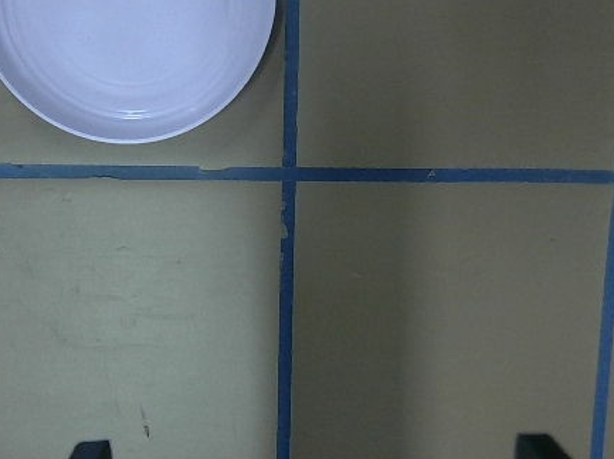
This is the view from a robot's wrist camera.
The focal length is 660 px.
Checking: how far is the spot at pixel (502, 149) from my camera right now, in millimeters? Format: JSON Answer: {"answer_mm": 484}
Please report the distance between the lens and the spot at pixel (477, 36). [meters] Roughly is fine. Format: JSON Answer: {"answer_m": 0.47}
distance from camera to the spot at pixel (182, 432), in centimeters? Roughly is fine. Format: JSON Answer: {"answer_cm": 50}
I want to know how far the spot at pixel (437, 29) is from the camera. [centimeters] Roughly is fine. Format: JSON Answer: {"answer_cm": 47}
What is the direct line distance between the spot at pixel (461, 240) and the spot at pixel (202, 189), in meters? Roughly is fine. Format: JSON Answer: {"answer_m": 0.19}
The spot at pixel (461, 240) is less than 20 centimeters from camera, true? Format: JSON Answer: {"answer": false}
